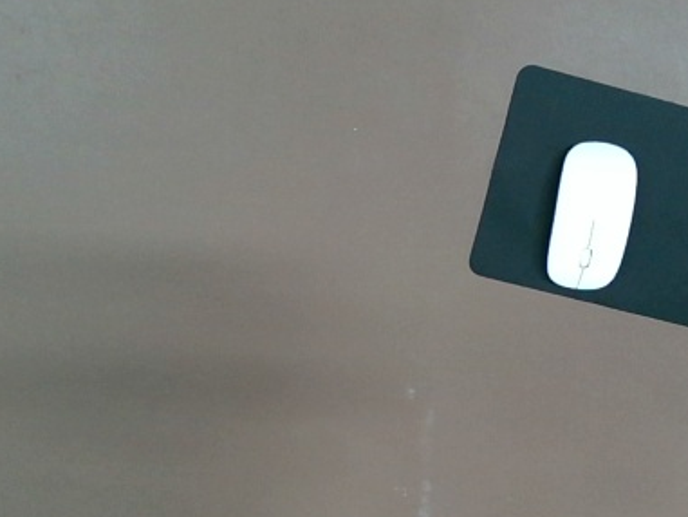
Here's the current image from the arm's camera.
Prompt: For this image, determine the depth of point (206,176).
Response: 0.56 m

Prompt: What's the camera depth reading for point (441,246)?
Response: 0.55 m

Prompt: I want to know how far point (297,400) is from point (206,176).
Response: 0.19 m

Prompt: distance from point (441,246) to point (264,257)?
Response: 0.14 m

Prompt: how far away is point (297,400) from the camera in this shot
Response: 0.58 m

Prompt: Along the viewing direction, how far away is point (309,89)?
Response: 0.54 m

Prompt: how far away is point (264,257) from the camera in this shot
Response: 0.56 m

